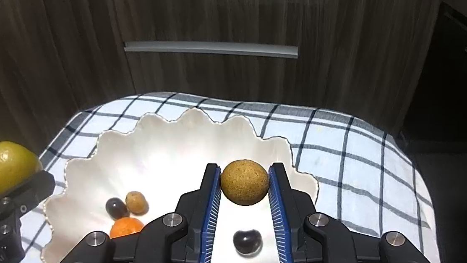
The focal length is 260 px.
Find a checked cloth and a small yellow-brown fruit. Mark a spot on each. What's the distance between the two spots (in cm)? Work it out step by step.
Checked cloth: pixel (371, 188), depth ≈ 29.0 cm
Small yellow-brown fruit: pixel (243, 180), depth ≈ 10.3 cm
Difference in the image plane ≈ 18.1 cm
Depth difference = 29.0 - 10.3 = 18.7 cm
Straight-line distance = √(difference in the image plane² + depth difference²) = √(18.1² + 18.7²) = 26.0 cm
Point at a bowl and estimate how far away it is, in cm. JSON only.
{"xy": [162, 159], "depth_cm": 32.0}
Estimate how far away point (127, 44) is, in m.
0.826
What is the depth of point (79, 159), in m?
0.262
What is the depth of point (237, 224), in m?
0.263
